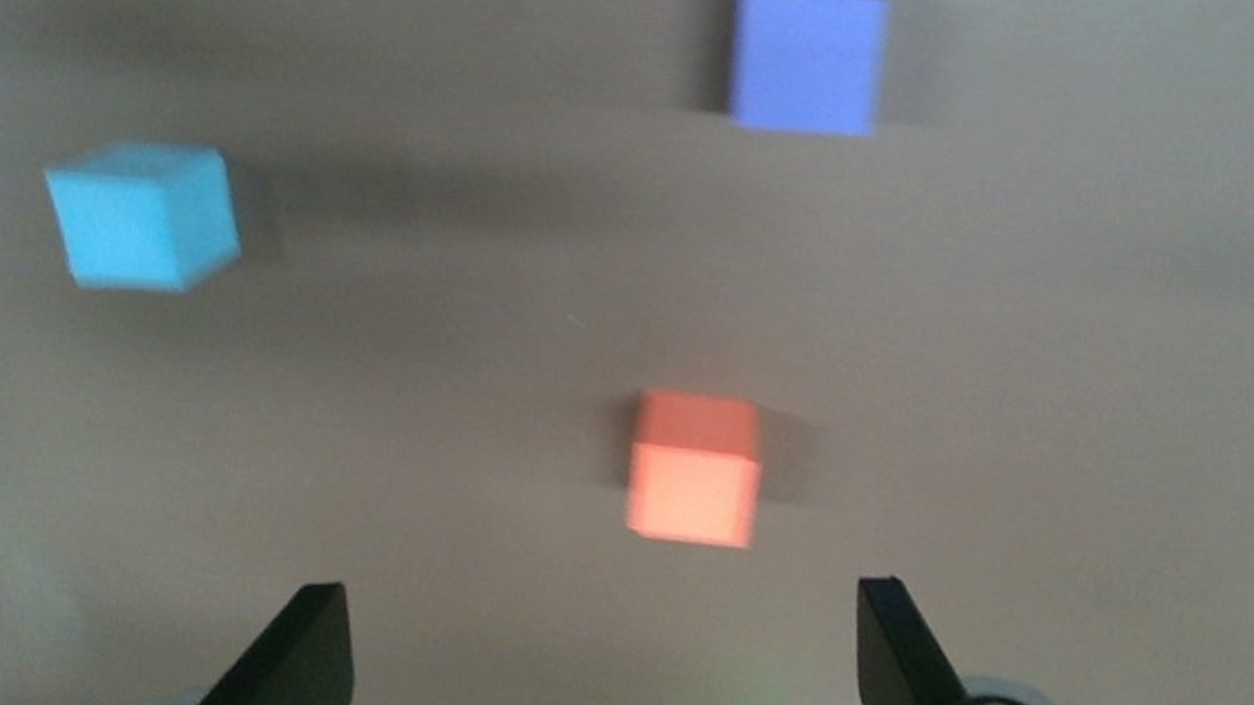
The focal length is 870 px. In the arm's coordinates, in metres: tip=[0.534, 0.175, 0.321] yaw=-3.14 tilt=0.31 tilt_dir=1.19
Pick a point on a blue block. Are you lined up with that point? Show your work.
Blue block: pixel (143, 210)
Spot straight below the gripper: (705, 156)
Gap right in the picture ≈ -0.282 m
Gap up in the picture ≈ -0.017 m
Picture right, in the arm's axes = (cos(yaw), sin(yaw)) = (cos(-3.14), sin(-3.14)) = (-1.000, -0.002)
Picture up, in the arm's axes = (-sin(yaw), cos(yaw)) = (0.002, -1.000)
Move = gap right * picture right + gap up * picture up = -0.282 * (-1.000, -0.002) + (-0.017) * (0.002, -1.000) = (0.282, 0.018) m
Goal = tip + move = (0.534, 0.175) + (0.282, 0.018) = (0.816, 0.193) m
Distance to move = sqrt(0.282^2 + 0.018^2) = 0.283 m
Lined up (within 0.02 m)? 0.283 >= 0.02, so no
